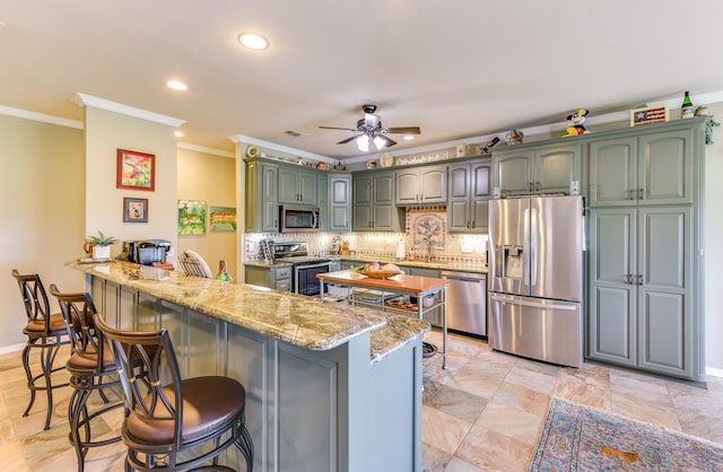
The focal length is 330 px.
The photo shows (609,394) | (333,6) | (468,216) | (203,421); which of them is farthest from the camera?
(468,216)

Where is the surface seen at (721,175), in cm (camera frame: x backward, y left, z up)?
(-311, -343, 58)

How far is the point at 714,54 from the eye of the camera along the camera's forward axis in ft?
7.91

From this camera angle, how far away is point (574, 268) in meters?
3.29

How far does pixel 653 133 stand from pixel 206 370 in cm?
423

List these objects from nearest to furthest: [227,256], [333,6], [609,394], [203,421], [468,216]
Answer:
[203,421]
[333,6]
[609,394]
[468,216]
[227,256]

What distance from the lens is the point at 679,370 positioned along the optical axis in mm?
3043

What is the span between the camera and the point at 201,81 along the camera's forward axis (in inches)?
113

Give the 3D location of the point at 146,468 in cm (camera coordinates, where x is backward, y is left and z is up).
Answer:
(-122, 80, -87)

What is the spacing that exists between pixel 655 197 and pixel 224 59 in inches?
159

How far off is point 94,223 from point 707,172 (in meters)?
6.09

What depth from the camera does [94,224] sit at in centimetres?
330

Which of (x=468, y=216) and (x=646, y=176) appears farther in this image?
(x=468, y=216)

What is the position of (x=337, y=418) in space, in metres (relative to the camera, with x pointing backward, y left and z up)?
(-1.15, 0.09, -0.64)

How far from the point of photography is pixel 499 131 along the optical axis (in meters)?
4.34

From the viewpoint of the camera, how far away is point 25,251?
3.70m

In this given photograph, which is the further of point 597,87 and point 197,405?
point 597,87

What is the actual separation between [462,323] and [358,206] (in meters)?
2.63

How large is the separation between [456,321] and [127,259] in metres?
3.87

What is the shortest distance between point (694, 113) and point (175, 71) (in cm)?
472

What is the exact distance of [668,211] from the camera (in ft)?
10.1

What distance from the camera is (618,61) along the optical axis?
250 cm
